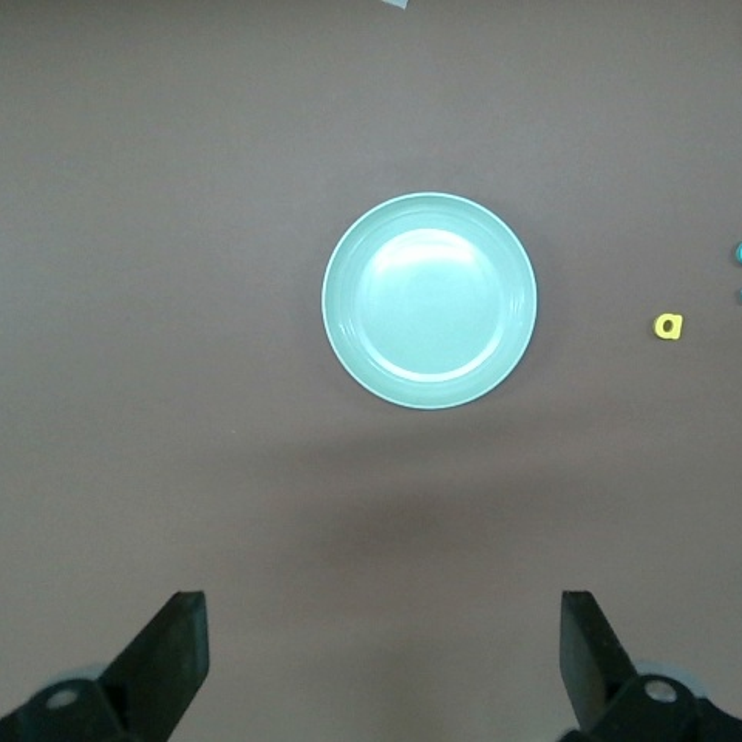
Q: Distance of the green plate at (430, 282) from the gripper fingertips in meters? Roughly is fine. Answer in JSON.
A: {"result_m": 0.43}
